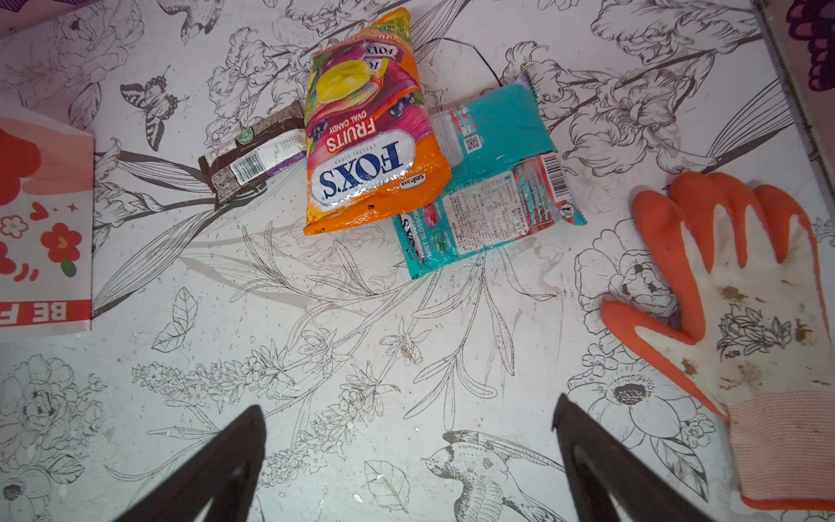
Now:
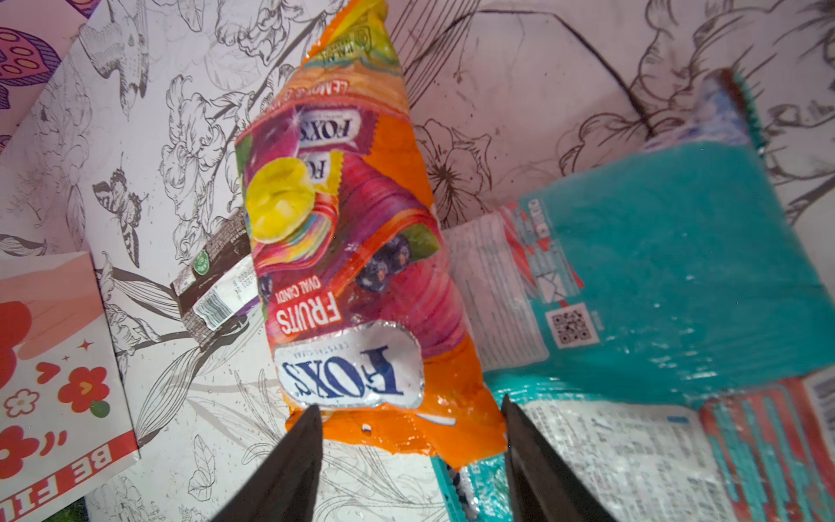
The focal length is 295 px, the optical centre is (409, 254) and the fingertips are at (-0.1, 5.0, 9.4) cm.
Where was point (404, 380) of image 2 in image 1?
[403, 157]
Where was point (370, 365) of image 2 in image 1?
[387, 153]
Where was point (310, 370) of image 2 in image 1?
[344, 170]
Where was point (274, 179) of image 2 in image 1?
[345, 68]
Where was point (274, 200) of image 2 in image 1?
[344, 78]
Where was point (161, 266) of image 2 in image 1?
[184, 149]
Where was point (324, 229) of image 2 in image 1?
[374, 89]
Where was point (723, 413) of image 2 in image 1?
[520, 170]
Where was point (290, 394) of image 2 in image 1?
[318, 200]
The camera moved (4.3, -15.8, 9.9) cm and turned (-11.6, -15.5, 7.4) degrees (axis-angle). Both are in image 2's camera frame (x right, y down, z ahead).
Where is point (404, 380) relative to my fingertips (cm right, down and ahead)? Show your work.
Same point in image 1: (403, 157)
Lens distortion: small
With the camera's turn undone = (403, 157) rotated by (11.6, 15.5, -7.4) degrees = (469, 77)
Disparity in y = 77 - 380 = -303 px
Pixels from centre = 77 - 254 = -177 px
Depth = (focal length · move down - pixels from centre · move ahead) / disparity = (295 · (-15.8) - (-177) · 9.9) / (-303) = (-4661 - (-1752.3)) / (-303) = -2908.7 / (-303) = 9.6 cm
Right of the camera ≈ -0.2 cm
Down from the camera ≈ 3.9 cm
From the fingertips = (right, down, depth) - fingertips = (-0.2, 3.9, 9.6) - (-0.1, 5.0, 9.4) = (-0.1, -1.1, 0.2) cm
Between the fingers? maybe
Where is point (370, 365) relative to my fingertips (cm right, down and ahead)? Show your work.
Same point in image 1: (387, 153)
Lens distortion: small
With the camera's turn undone = (387, 153) rotated by (11.6, 15.5, -7.4) degrees = (451, 77)
Disparity in y = 77 - 365 = -288 px
Pixels from centre = 77 - 254 = -177 px
Depth = (focal length · move down - pixels from centre · move ahead) / disparity = (295 · (-15.8) - (-177) · 9.9) / (-288) = (-4661 - (-1752.3)) / (-288) = -2908.7 / (-288) = 10.1 cm
Right of the camera ≈ -1.3 cm
Down from the camera ≈ 3.6 cm
From the fingertips = (right, down, depth) - fingertips = (-1.3, 3.6, 10.1) - (-0.1, 5.0, 9.4) = (-1.2, -1.4, 0.7) cm
Between the fingers? maybe
